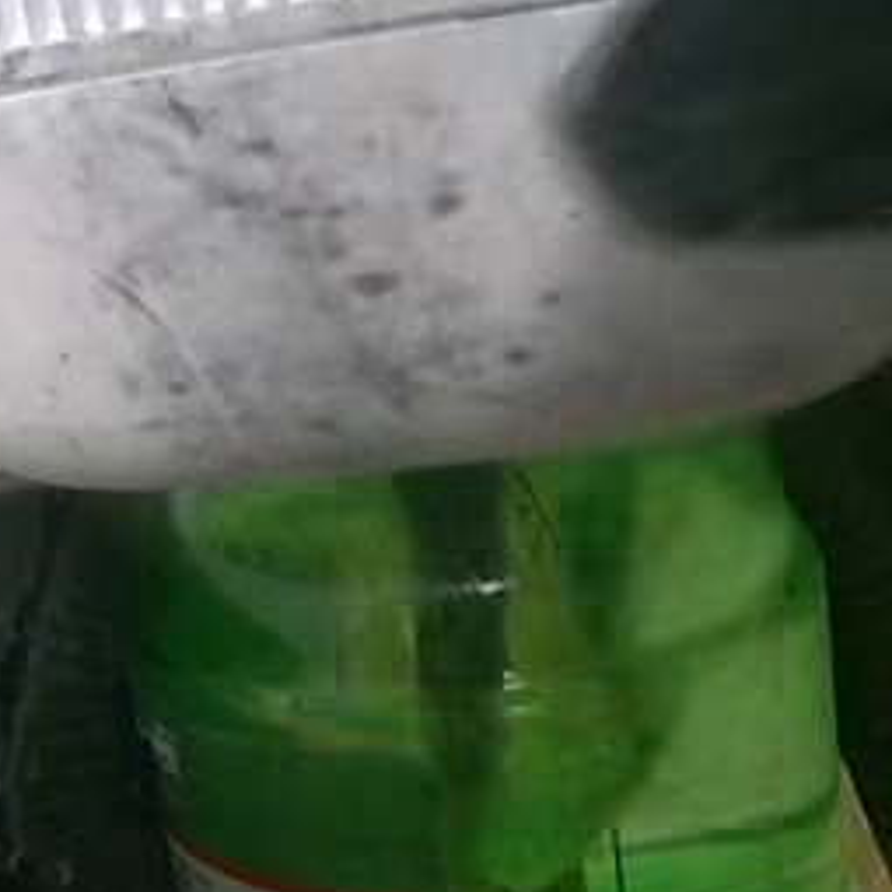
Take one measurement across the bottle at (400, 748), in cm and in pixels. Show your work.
Real size ≈ 3.7 cm
Opposite edges: (161, 774), (829, 704)
Size in the image = √((829 - 161)² + (774 - 704)²) = 672 px
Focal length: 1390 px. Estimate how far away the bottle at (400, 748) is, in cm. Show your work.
Distance = focal length × real size / size in the image = 1390 × 3.7 / 672 = 7.7 cm
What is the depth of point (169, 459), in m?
0.060
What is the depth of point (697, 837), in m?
0.073
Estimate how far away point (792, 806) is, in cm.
7.4
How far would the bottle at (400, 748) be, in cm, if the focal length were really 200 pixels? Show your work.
Distance = focal length × real size / size in the image = 200 × 3.7 / 672 = 1.1 cm
